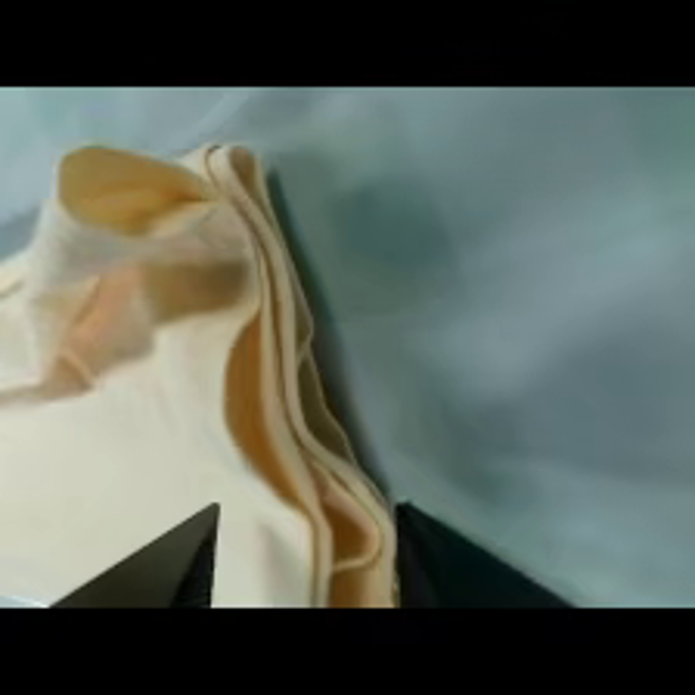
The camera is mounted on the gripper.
1. Say which is nearer to the lens: the point at (491, 134) or the point at (156, 125). Tell me briefly.
Looks like the point at (491, 134).
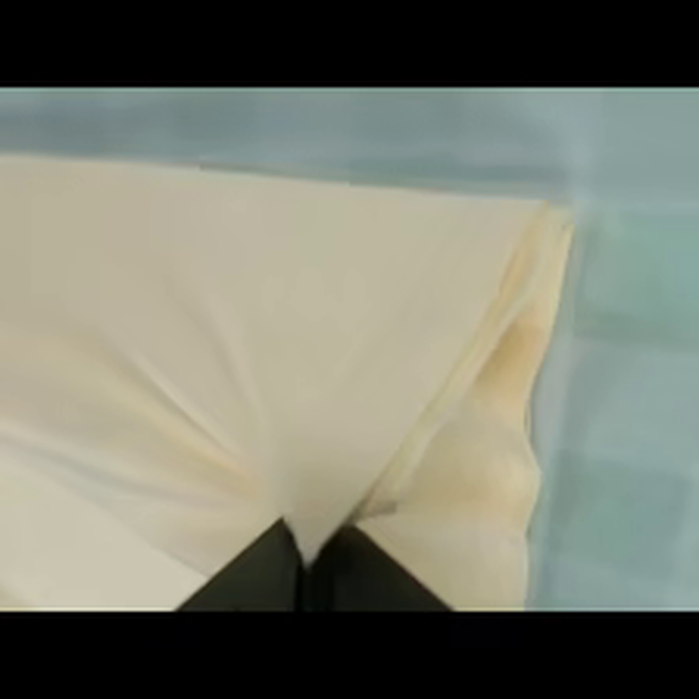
2. Say which is nearer to the lens: the point at (279, 166) or the point at (547, 145). Tell me briefly.
Looks like the point at (547, 145).
